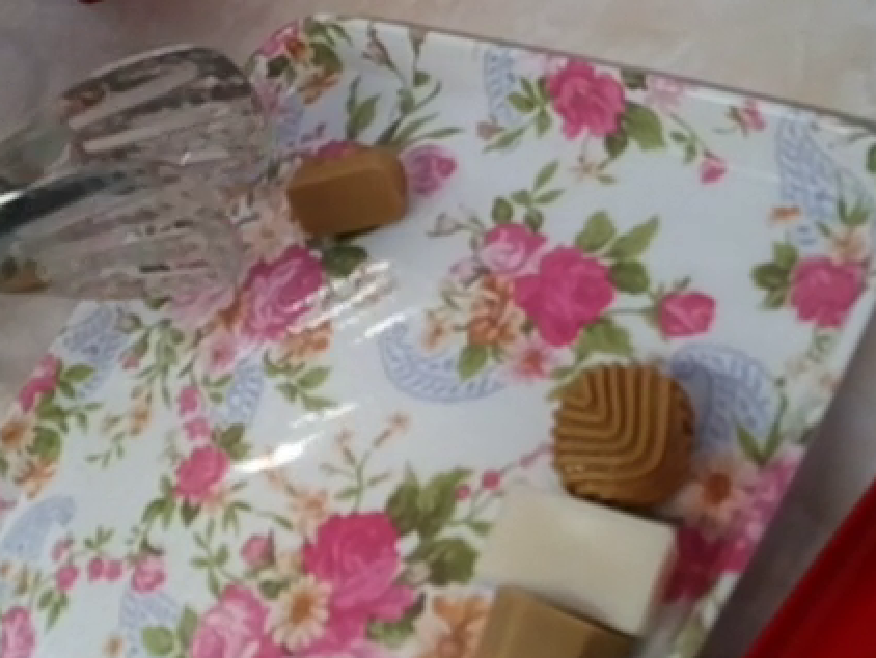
Measured across, the chocolate seen at (x=625, y=416) comes to 3 cm.
In reality, the white block seen at (x=596, y=561) is 2 cm wide.
Measured from the camera, the closer of the floral tray seen at (x=223, y=515) and the white block seen at (x=596, y=561) is the white block.
The distance between the camera and the chocolate seen at (x=625, y=416) comes out to 20 cm.
